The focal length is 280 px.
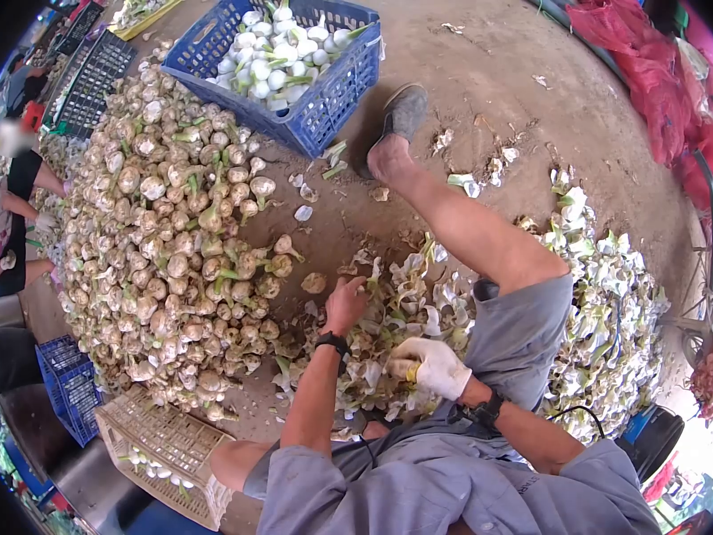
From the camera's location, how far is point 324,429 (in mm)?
374

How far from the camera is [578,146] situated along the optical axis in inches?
23.19

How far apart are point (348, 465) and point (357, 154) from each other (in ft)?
2.257

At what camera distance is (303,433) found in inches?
13.45

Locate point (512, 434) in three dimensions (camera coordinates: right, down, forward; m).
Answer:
(0.228, 0.245, 0.300)

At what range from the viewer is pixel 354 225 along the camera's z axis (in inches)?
25.79

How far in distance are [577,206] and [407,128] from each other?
0.524 metres

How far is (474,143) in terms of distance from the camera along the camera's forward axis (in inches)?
24.15

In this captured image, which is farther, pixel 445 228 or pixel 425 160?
pixel 425 160

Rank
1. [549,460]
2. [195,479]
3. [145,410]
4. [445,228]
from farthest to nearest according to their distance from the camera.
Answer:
[145,410] > [195,479] > [445,228] > [549,460]

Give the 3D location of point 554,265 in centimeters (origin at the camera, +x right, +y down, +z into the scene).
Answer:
(27.3, -0.4, 30.7)

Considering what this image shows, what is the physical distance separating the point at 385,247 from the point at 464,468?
1.640ft

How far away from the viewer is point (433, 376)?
1.143 feet

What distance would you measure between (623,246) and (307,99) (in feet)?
3.234

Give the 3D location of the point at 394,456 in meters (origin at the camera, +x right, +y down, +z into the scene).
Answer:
(0.061, 0.319, 0.381)

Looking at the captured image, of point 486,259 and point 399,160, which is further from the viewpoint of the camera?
point 399,160

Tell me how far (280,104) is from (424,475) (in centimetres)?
69.9

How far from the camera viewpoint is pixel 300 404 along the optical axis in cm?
38.7

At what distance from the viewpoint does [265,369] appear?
71.5 centimetres

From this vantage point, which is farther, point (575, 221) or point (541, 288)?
point (575, 221)

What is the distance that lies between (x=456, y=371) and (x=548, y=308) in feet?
0.511

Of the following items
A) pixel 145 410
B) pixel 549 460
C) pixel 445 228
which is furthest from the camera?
pixel 145 410

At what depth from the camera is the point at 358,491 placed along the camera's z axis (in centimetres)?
26.1
